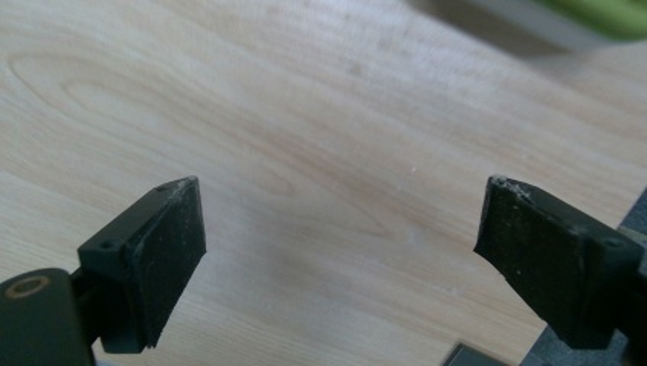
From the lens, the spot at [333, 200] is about 0.152m away.
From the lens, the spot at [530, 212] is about 0.077m away.
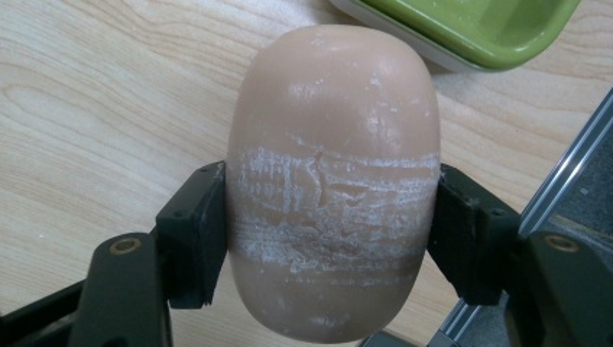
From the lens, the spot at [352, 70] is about 0.069m away.
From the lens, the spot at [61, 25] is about 0.130m away.
